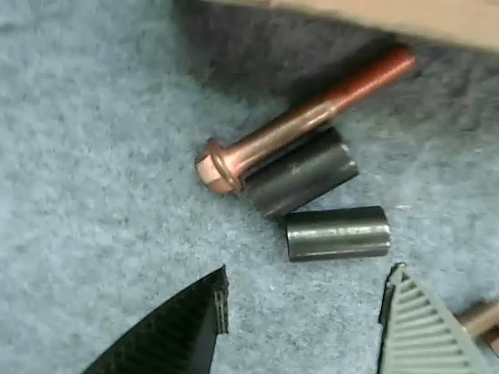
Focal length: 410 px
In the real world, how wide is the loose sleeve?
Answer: 1.7 cm
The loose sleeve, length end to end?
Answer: 3.4 cm
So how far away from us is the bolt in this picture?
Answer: 12.9 cm
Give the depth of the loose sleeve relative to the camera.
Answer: 14.1 cm
